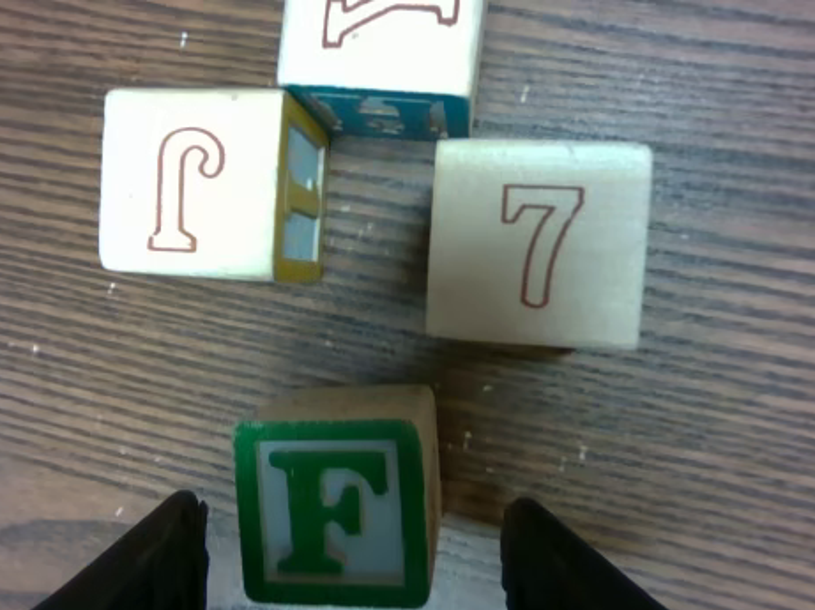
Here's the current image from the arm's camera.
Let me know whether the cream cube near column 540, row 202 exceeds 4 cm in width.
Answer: No.
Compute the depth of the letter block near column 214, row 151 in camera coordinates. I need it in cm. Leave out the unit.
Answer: 8.9
